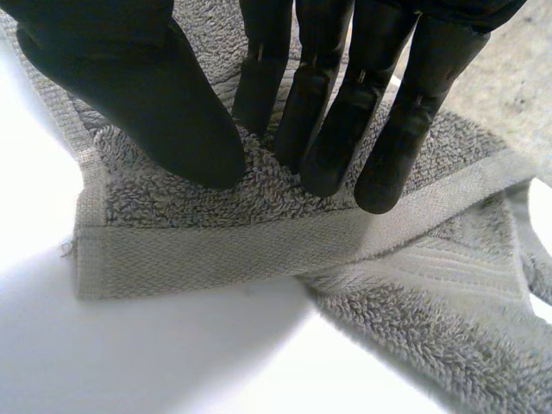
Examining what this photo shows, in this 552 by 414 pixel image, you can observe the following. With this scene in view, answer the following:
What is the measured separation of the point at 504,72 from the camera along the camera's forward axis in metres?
0.539

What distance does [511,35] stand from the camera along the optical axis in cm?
52.2

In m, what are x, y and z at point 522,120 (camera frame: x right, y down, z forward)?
(0.402, -0.135, 0.542)

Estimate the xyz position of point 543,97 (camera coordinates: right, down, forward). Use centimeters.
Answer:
(41.8, -16.4, 51.9)

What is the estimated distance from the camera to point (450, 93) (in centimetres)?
59.2

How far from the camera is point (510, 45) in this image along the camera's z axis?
0.526m

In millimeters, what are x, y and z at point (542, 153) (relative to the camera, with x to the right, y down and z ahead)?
(432, -82, 538)

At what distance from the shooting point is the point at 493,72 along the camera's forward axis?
547 mm

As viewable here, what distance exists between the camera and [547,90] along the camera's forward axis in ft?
1.690

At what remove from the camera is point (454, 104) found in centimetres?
59.1

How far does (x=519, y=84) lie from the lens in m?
0.532

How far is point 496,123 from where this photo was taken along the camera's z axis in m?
0.563
